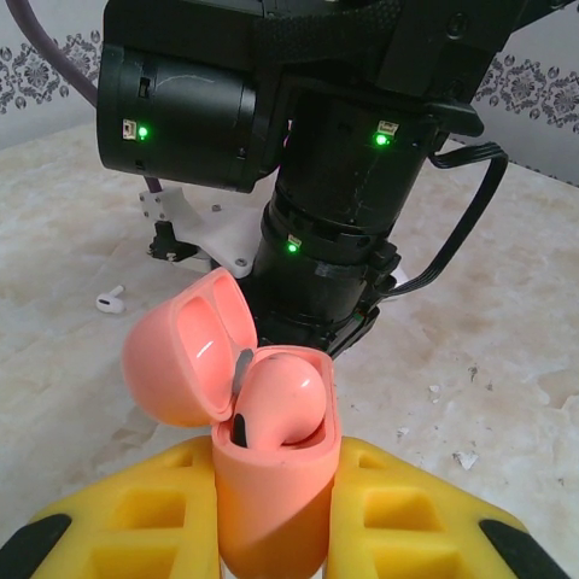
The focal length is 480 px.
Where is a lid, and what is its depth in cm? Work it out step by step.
Location: (188, 350)
Edges: (162, 304), (232, 414)
Apparent span = sqrt((232 - 162)^2 + (414 - 304)^2) = 130 px
True span: about 2.1 cm
Depth = focal length * true span / apparent span = 480 * 2.1 / 130 = 7.8 cm
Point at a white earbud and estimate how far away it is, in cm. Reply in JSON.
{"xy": [110, 302], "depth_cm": 38.1}
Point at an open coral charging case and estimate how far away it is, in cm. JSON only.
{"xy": [267, 507], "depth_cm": 7.0}
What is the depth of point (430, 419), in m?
0.33
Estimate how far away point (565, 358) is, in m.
0.38
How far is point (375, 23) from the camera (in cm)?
13.8
